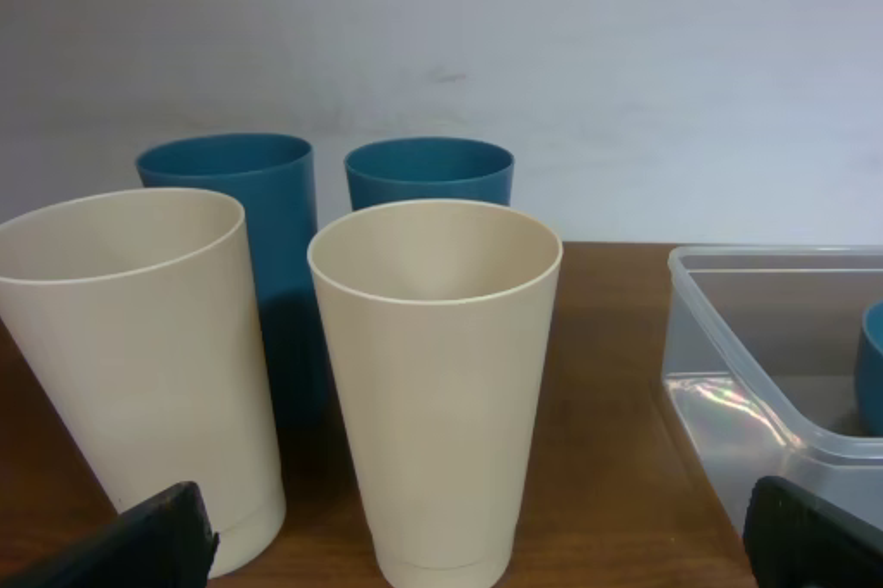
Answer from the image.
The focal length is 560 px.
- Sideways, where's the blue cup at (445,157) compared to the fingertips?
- 2.3 cm left
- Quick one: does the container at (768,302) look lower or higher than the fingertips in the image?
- higher
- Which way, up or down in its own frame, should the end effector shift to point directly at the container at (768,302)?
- down
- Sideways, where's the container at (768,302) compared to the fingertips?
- 19.6 cm right
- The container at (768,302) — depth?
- roughly 38.5 cm
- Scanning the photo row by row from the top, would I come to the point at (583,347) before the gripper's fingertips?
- yes
